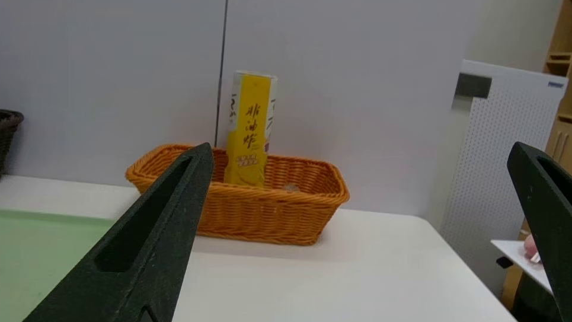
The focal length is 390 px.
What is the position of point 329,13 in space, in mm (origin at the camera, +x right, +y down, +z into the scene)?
(71, -236, 616)

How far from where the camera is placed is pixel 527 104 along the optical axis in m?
1.330

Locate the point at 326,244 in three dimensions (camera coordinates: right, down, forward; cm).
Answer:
(6.0, 12.1, 55.1)

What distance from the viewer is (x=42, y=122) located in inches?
26.21

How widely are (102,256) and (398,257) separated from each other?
51.4 cm

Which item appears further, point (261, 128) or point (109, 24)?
point (109, 24)

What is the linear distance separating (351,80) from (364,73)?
0.98 inches

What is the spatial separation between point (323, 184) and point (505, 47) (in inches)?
93.52

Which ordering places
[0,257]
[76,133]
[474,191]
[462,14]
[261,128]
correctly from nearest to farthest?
[0,257], [261,128], [462,14], [76,133], [474,191]

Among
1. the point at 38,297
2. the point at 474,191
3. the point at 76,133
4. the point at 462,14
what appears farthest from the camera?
the point at 474,191

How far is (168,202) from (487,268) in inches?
69.40

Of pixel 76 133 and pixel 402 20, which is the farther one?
pixel 76 133

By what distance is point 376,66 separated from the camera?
2.098ft

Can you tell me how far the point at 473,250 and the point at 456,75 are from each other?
1.131m

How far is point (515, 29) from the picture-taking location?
7.776ft

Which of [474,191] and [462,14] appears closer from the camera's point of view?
[462,14]

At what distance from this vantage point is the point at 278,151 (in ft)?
2.228

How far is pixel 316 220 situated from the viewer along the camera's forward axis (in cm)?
51.9

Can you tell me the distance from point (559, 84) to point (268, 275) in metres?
1.385

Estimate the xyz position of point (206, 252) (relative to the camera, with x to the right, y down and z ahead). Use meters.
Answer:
(-0.098, 0.116, 0.494)

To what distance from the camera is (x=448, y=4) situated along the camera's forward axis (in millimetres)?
611

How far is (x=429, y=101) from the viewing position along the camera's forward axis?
65.6 cm

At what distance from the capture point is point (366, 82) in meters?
0.647
